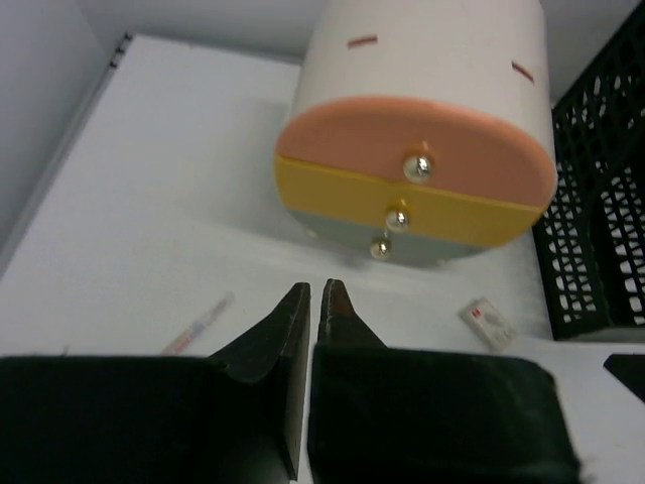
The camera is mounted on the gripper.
How far does the camera sit from the spot at pixel (403, 296)? Answer in cm.
=> ~45.4 centimeters.
Estimate the distance that separates the spot at pixel (415, 35) and the spot at pixel (496, 196). Answer in cm.
=> ~13.2 centimeters.
Camera-to-spot at pixel (283, 190) range? Answer in cm.
=> ~35.4 centimeters.
I'm checking: the spot at pixel (307, 32) further than 140 centimeters from the camera?
=> No.
What is the depth value of the spot at pixel (68, 339)? Answer in cm.
=> ~42.2 centimeters.
Estimate how far from the lens the spot at pixel (415, 35) is. Answer in cm.
=> ~26.7 centimeters.
